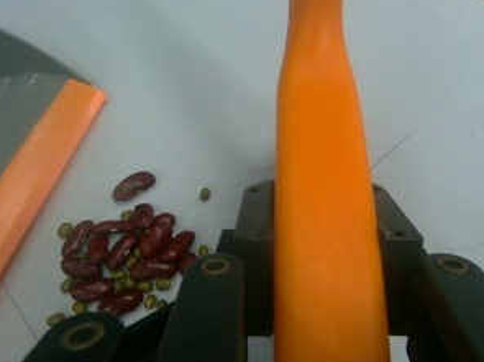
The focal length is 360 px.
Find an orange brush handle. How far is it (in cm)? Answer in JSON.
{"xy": [330, 316], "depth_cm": 6.9}
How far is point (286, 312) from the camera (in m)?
0.071
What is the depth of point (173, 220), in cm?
14.2
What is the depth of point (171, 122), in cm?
16.7
